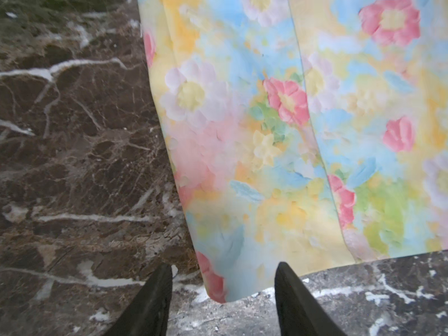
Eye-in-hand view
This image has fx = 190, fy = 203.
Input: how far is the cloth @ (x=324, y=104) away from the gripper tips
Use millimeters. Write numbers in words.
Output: One hundred forty-three millimetres
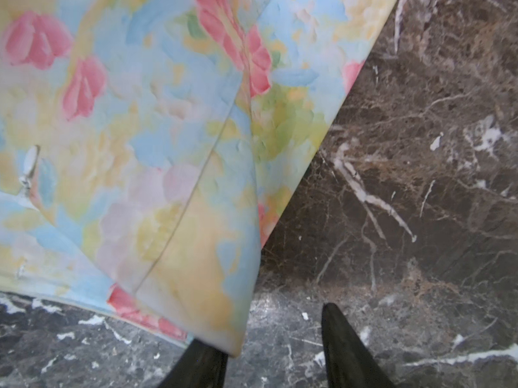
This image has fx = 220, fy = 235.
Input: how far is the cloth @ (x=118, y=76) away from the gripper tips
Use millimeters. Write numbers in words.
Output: One hundred twenty-three millimetres
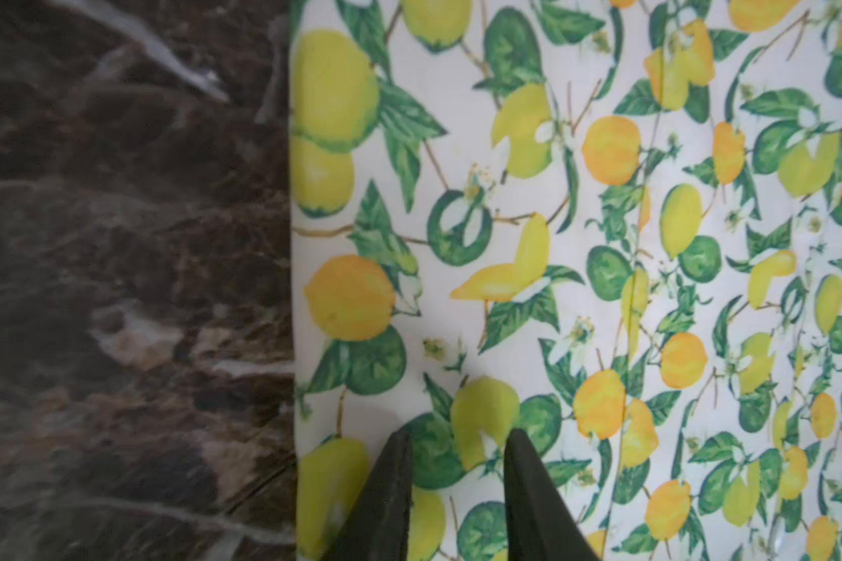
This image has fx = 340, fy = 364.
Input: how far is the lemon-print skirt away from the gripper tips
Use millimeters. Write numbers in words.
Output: Ninety-six millimetres
